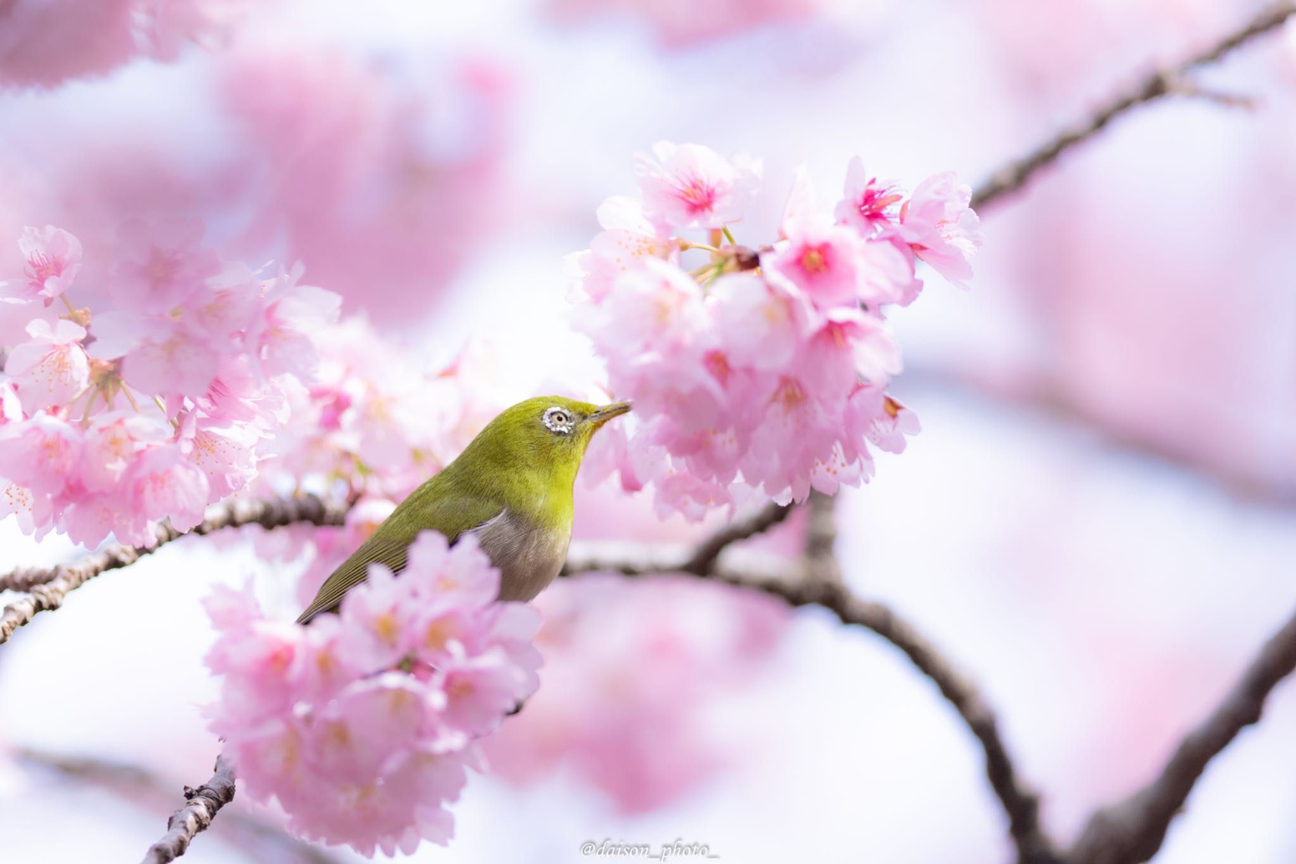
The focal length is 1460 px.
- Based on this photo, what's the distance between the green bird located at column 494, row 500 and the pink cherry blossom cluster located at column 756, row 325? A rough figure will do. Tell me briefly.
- Roughly 11 centimetres.
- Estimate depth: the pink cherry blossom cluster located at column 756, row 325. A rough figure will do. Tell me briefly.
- About 31 centimetres from the camera.
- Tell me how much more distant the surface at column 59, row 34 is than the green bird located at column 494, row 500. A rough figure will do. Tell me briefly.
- Roughly 16 centimetres.
